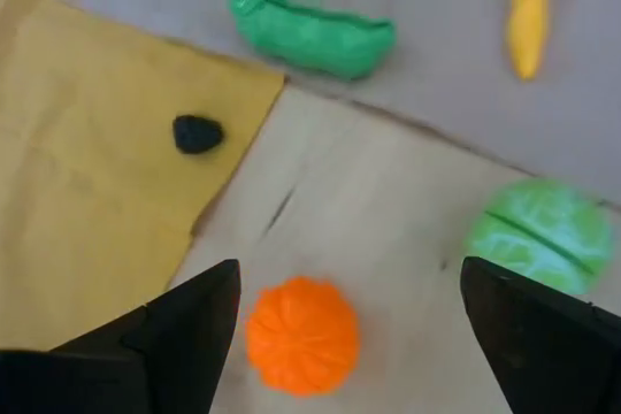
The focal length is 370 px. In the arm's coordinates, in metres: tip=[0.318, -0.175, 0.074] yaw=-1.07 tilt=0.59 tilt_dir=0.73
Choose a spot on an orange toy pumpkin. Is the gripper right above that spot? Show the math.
Orange toy pumpkin: pixel (300, 327)
Going straight down, the gripper lands at: (354, 283)
Gap right in the image ≈ -0.021 m
Gap up in the image ≈ -0.019 m
Image right, in the arm's axes = (cos(yaw), sin(yaw)) = (cos(-1.07), sin(-1.07)) = (0.480, -0.877)
Image up, in the arm's axes = (-sin(yaw), cos(yaw)) = (0.877, 0.480)
Move = gap right · image right + gap up · image up = -0.021 · (0.480, -0.877) + (-0.019) · (0.877, 0.480) = (-0.027, 0.009) m
New position = tip + move = (0.318, -0.175) + (-0.027, 0.009) = (0.291, -0.166) m
Length of the move = √((-0.027)² + 0.009²) = 0.028 m
Lined up (within 0.02 m)? 0.028 ≥ 0.02, so no
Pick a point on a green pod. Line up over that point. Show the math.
Green pod: pixel (339, 44)
Going straight down, the gripper lands at: (354, 283)
Gap right in the image ≈ -0.002 m
Gap up in the image ≈ 0.115 m
Image right, in the arm's axes = (cos(yaw), sin(yaw)) = (cos(-1.07), sin(-1.07)) = (0.480, -0.877)
Image up, in the arm's axes = (-sin(yaw), cos(yaw)) = (0.877, 0.480)
Move = gap right · image right + gap up · image up = -0.002 · (0.480, -0.877) + 0.115 · (0.877, 0.480) = (0.100, 0.057) m
New position = tip + move = (0.318, -0.175) + (0.100, 0.057) = (0.418, -0.118) m
Length of the move = √(0.100² + 0.057²) = 0.115 m
Lined up to begin with (within 0.02 m)? 0.115 ≥ 0.02, so no
